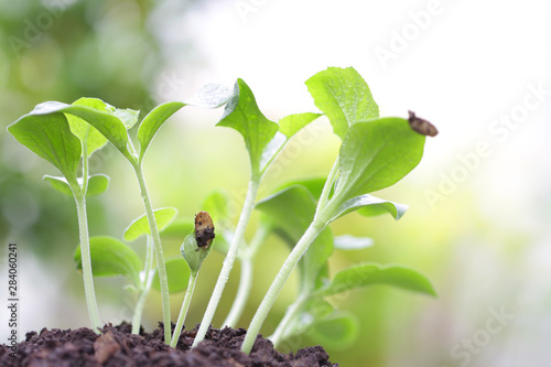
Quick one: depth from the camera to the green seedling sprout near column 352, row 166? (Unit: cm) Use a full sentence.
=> The green seedling sprout near column 352, row 166 has a depth from the camera of 25.2 centimetres.
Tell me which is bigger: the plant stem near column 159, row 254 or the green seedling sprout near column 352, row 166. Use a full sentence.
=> Of the plant stem near column 159, row 254 and the green seedling sprout near column 352, row 166, the object with the longer maximum extent is the green seedling sprout.
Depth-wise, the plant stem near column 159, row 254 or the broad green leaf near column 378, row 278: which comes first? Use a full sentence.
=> Between the plant stem near column 159, row 254 and the broad green leaf near column 378, row 278, the one closer to the camera is the plant stem.
